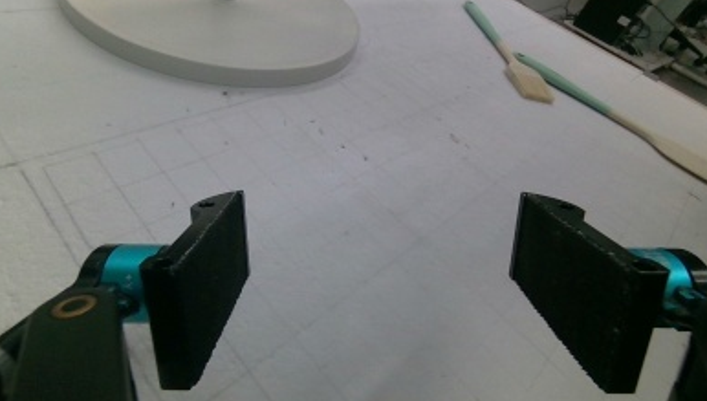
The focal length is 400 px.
Weighing point column 167, row 262 against the brush at column 528, row 83 for camera distance, the nearer is point column 167, row 262.
The z-distance from the camera to point column 17, row 297 is 12.6 centimeters.
The distance between the lens and point column 391, row 110 is 26.7 centimeters.
The distance from the camera to point column 619, row 204 comes out to 26.9 centimeters.
Point column 138, row 167 is at a depth of 17.5 centimeters.
As for point column 282, row 160 and point column 173, row 315, the farther away is point column 282, row 160.
